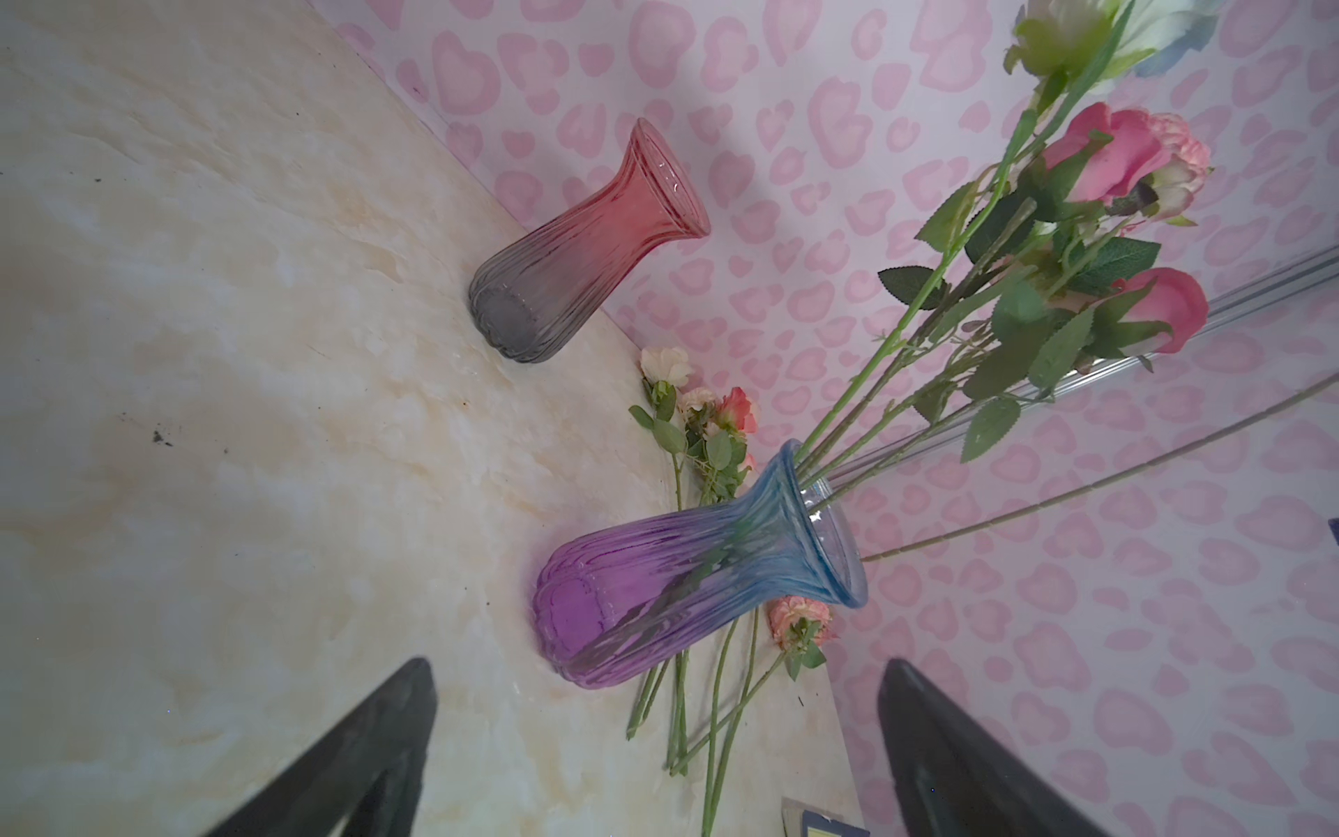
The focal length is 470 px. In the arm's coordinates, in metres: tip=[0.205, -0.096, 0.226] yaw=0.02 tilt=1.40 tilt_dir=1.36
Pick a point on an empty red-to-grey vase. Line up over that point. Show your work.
Empty red-to-grey vase: pixel (579, 253)
Where the gripper would land: (195, 826)
Offset right in the picture ≈ 0.025 m
Offset up in the picture ≈ 0.349 m
Picture right, in the arm's axes = (cos(yaw), sin(yaw)) = (cos(0.02), sin(0.02)) = (1.000, 0.020)
Picture up, in the arm's axes = (-sin(yaw), cos(yaw)) = (-0.020, 1.000)
Move = offset right · picture right + offset up · picture up = 0.025 · (1.000, 0.020) + 0.349 · (-0.020, 1.000) = (0.018, 0.349) m
Target = tip + move = (0.205, -0.096) + (0.018, 0.349) = (0.223, 0.253) m
Length of the move = √(0.018² + 0.349²) = 0.349 m
Already lined up (within 0.02 m)? 0.349 ≥ 0.02, so no
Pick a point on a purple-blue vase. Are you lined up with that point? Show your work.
Purple-blue vase: pixel (689, 579)
Where the gripper would land: (195, 826)
Offset right in the picture ≈ 0.159 m
Offset up in the picture ≈ 0.123 m
Picture right, in the arm's axes = (cos(yaw), sin(yaw)) = (cos(0.02), sin(0.02)) = (1.000, 0.020)
Picture up, in the arm's axes = (-sin(yaw), cos(yaw)) = (-0.020, 1.000)
Move = offset right · picture right + offset up · picture up = 0.159 · (1.000, 0.020) + 0.123 · (-0.020, 1.000) = (0.157, 0.126) m
Target = tip + move = (0.205, -0.096) + (0.157, 0.126) = (0.362, 0.030) m
Length of the move = √(0.157² + 0.126²) = 0.201 m
Lined up (within 0.02 m)? 0.201 ≥ 0.02, so no
